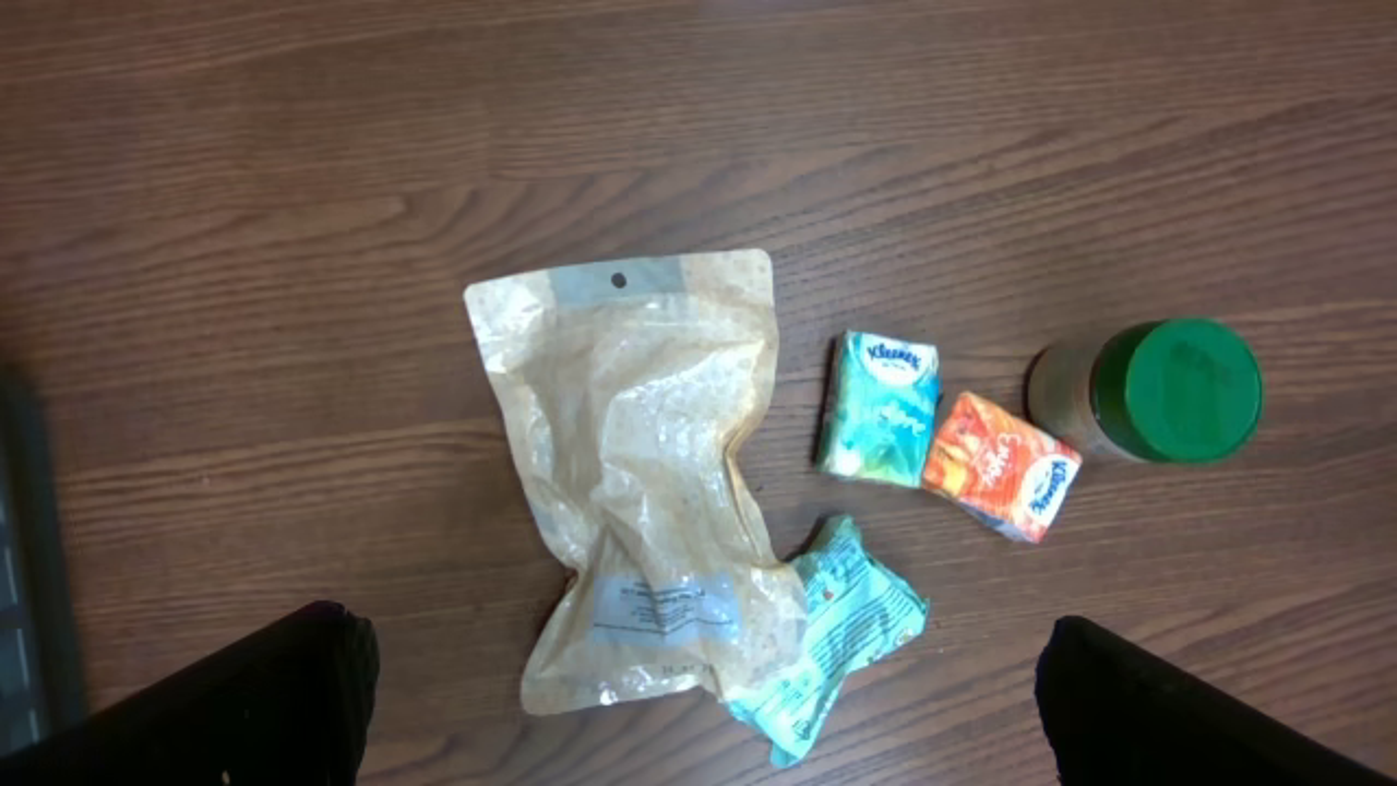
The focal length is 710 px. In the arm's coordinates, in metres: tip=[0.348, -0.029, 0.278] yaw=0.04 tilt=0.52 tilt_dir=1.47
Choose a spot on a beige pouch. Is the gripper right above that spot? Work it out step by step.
Beige pouch: pixel (645, 503)
Spot straight below the gripper: (656, 497)
Error right in the image ≈ -0.005 m
Error up in the image ≈ -0.003 m
Image right, in the arm's axes = (cos(yaw), sin(yaw)) = (cos(0.04), sin(0.04)) = (0.999, 0.040)
Image up, in the arm's axes = (-sin(yaw), cos(yaw)) = (-0.040, 0.999)
Move = error right × image right + error up × image up = -0.005 × (0.999, 0.040) + (-0.003) × (-0.040, 0.999) = (-0.005, -0.003) m
New position = tip + move = (0.348, -0.029) + (-0.005, -0.003) = (0.343, -0.032) m
Length of the move = √((-0.005)² + (-0.003)²) = 0.006 m
Lined up (within 0.02 m)? 0.006 < 0.02, so yes
